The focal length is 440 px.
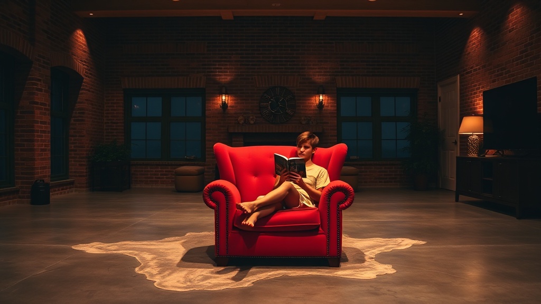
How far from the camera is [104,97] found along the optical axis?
9961 millimetres

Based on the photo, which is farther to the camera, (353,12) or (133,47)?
(133,47)

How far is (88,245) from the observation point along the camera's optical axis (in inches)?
157

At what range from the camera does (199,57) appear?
982 centimetres

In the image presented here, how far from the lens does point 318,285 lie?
2795 millimetres

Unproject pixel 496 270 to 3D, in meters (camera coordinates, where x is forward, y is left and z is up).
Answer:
(3.13, -1.60, -0.84)

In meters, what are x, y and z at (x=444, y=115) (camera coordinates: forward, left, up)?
(9.57, -3.76, 0.78)

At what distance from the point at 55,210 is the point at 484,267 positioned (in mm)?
5472

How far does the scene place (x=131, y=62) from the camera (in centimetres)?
991

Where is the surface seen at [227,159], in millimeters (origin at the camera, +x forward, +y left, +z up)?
(3740, 360, -65)

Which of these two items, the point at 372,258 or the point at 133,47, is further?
the point at 133,47

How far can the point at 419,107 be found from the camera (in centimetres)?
997

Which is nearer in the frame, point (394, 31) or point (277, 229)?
point (277, 229)

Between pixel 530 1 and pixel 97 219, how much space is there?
22.0ft

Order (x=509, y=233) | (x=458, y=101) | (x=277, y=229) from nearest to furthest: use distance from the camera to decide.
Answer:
1. (x=277, y=229)
2. (x=509, y=233)
3. (x=458, y=101)

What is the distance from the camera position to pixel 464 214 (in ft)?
19.3

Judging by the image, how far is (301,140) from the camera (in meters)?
3.61

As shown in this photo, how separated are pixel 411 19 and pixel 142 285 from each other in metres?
8.97

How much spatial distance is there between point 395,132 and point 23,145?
24.6 feet

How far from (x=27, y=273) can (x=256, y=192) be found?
1.78m

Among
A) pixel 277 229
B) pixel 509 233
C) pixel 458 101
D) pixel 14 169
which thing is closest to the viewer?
pixel 277 229

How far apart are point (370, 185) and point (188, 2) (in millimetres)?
5454

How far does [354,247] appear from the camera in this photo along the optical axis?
3.90 metres
